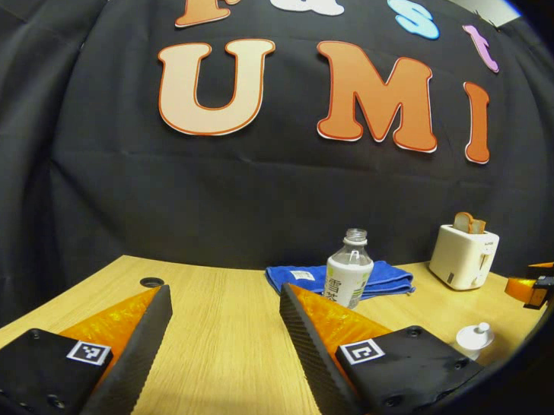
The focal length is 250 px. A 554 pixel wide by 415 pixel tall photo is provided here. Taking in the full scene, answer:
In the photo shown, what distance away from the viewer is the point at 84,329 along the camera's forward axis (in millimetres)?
72

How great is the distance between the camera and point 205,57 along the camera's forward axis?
1.688 feet

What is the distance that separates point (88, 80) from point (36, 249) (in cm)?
64.9

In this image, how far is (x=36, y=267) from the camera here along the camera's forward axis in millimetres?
465

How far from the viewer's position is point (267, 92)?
53.9cm

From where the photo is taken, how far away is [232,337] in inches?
14.01

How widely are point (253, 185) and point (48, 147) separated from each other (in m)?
0.658

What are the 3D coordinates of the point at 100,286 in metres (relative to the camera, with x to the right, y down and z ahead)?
(-0.358, 0.208, 0.394)

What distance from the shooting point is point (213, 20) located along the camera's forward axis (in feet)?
1.638

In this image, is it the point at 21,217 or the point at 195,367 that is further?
the point at 21,217

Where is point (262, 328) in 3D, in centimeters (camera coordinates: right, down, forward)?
(-1.4, 25.1, 39.4)

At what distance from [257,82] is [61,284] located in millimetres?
990

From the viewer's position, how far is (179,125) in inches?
21.16

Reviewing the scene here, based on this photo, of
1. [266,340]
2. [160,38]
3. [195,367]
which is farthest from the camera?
[160,38]

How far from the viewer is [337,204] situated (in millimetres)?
606

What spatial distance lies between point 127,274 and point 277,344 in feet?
1.277

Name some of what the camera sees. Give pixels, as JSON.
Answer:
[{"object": "table", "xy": [224, 379]}]

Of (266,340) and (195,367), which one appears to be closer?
(195,367)
